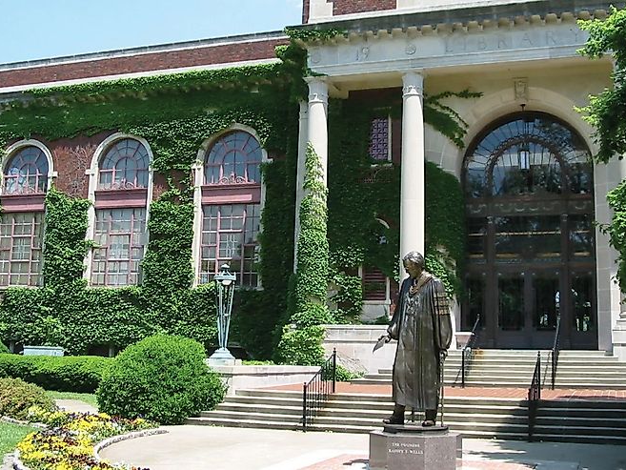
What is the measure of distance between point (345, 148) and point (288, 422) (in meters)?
11.7

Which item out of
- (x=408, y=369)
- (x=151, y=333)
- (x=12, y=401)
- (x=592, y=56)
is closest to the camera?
(x=408, y=369)

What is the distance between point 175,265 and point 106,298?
3.04 m

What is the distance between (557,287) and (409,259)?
15.1 m

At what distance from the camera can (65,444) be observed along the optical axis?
10824mm

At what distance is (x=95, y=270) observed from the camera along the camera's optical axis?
28922mm

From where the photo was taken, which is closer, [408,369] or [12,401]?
[408,369]

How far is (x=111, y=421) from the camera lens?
1475 centimetres

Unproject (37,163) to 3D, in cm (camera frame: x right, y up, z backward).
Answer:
(-1069, 278, -3081)

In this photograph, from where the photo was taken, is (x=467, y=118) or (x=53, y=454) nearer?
(x=53, y=454)

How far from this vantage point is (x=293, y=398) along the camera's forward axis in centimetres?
1693

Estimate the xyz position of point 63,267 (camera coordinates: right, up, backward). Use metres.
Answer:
(-9.05, -1.18, -28.74)

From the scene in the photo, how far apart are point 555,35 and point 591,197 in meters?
5.01

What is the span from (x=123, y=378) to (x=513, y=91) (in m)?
14.6

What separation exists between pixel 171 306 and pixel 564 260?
42.8ft

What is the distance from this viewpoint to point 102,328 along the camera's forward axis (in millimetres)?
28048

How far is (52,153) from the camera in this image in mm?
30378

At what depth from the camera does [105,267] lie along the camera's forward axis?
28.8 metres

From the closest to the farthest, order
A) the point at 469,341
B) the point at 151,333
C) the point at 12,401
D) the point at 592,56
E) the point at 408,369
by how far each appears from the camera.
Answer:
the point at 408,369
the point at 592,56
the point at 12,401
the point at 469,341
the point at 151,333

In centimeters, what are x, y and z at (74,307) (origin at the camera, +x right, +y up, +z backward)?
(-857, -261, -2850)

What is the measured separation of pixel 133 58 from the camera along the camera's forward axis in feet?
96.8

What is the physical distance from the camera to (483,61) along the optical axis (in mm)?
22449

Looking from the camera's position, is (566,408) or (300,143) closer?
(566,408)
